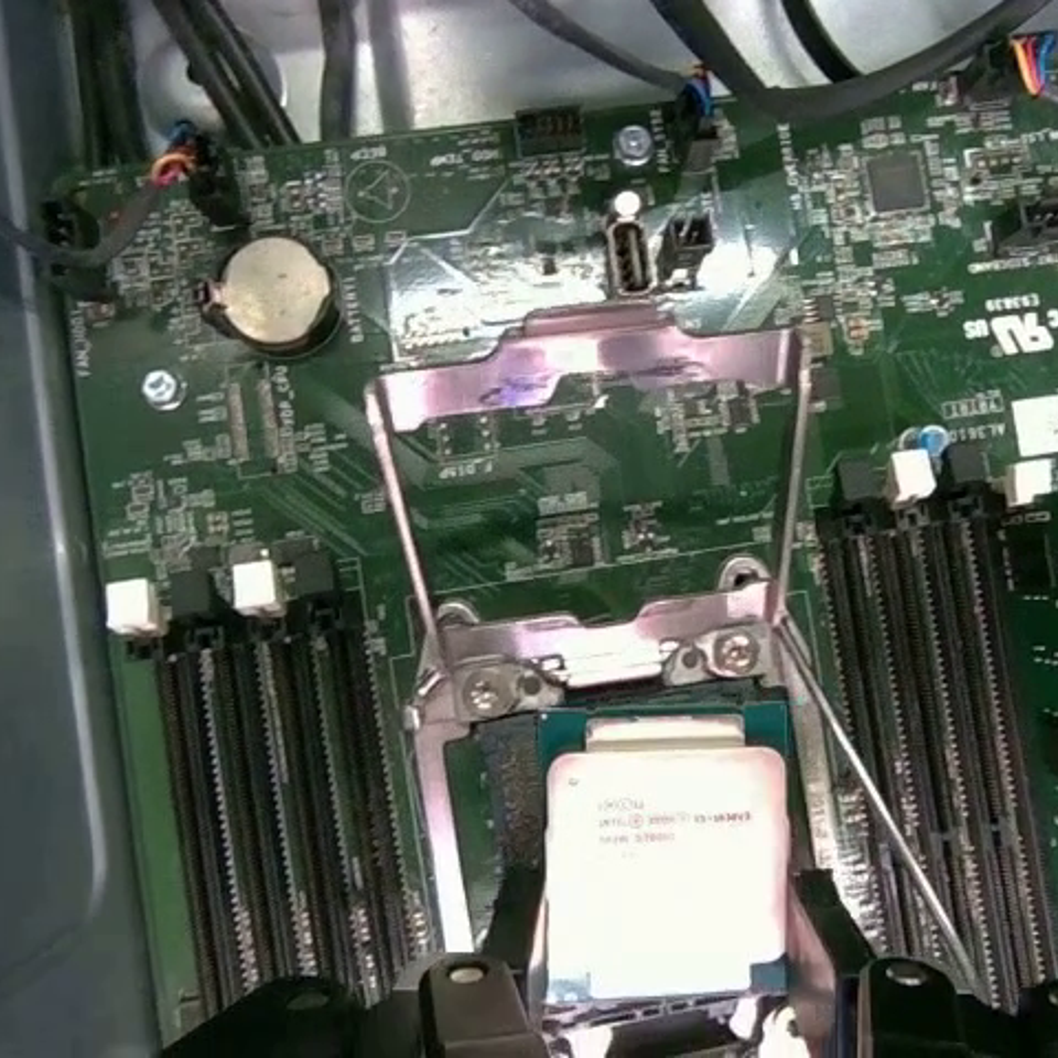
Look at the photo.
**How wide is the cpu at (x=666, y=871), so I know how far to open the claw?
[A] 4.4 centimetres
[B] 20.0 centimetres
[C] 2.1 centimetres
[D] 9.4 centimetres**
[A] 4.4 centimetres

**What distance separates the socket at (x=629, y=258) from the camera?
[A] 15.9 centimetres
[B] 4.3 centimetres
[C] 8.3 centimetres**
[A] 15.9 centimetres

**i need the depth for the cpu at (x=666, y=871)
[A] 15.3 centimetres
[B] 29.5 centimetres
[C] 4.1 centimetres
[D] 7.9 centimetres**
[A] 15.3 centimetres

